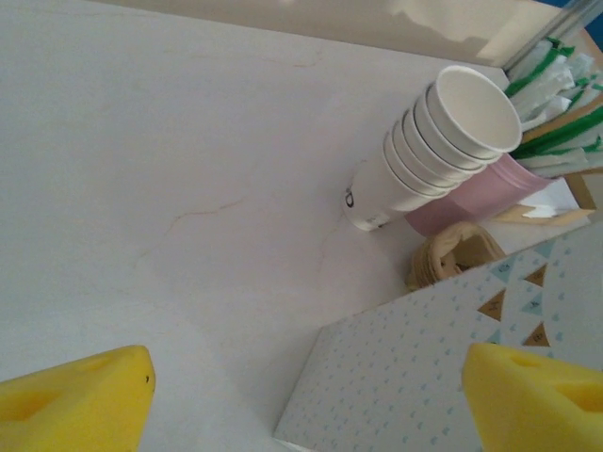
Relative to the end effector, the pink cup at 505,183 falls on the right.
The pink cup at 505,183 has a depth from the camera of 37.5 centimeters.
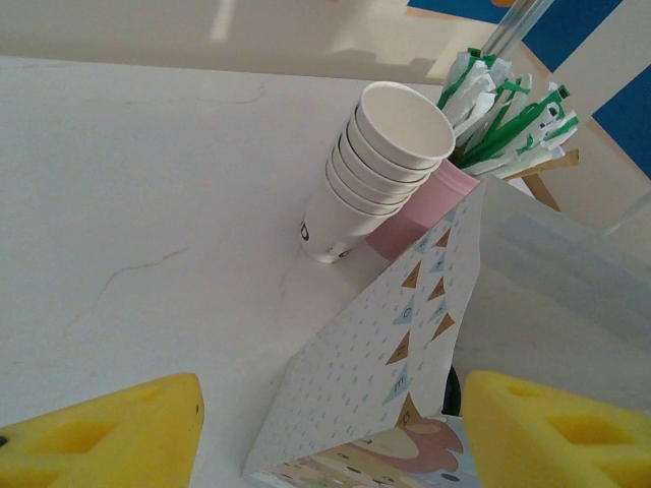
Relative to the end effector, the pink cup at 449,183 falls on the right.
The pink cup at 449,183 has a depth from the camera of 39.3 centimeters.
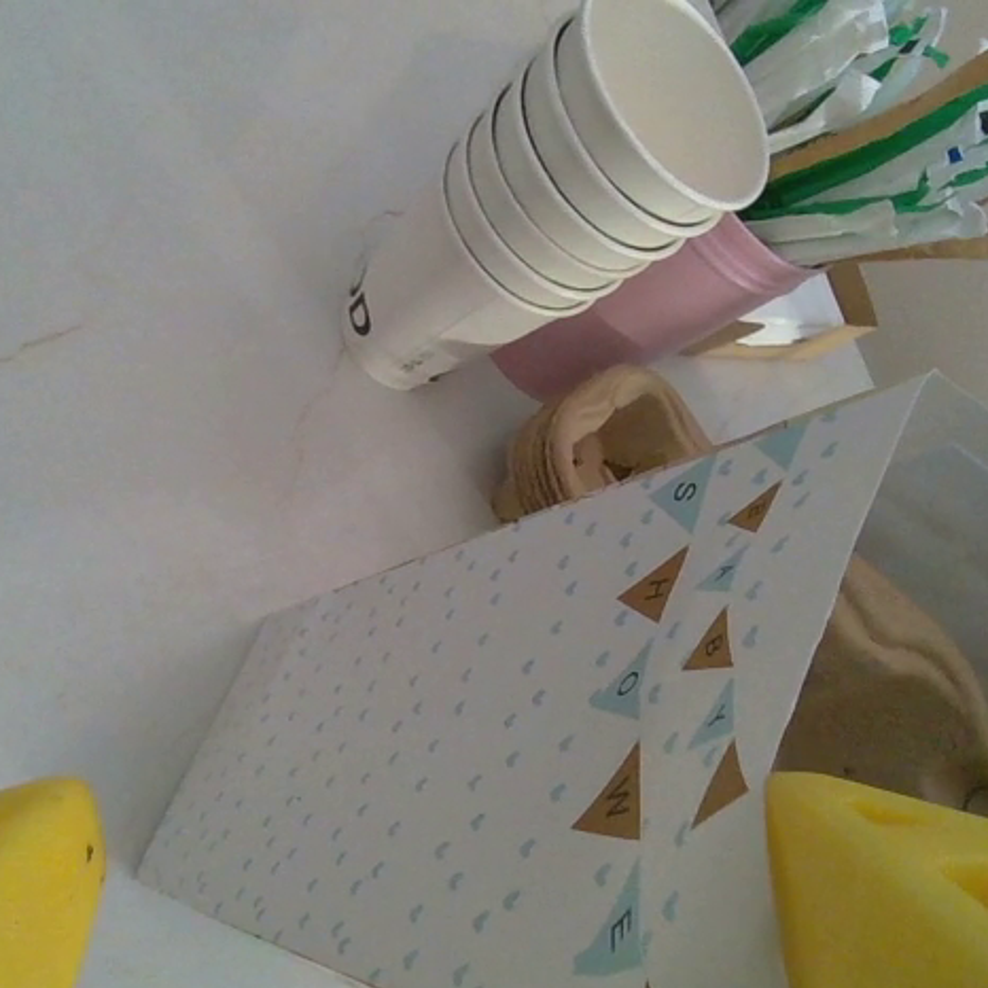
Relative to the end effector, the pink cup at 724,274 falls on the right.
The pink cup at 724,274 has a depth from the camera of 36.5 centimeters.
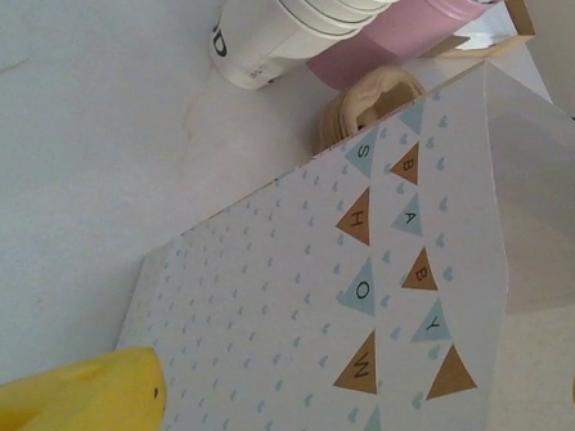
Relative to the end effector, the pink cup at 435,9 falls on the right.
The pink cup at 435,9 has a depth from the camera of 37.3 centimeters.
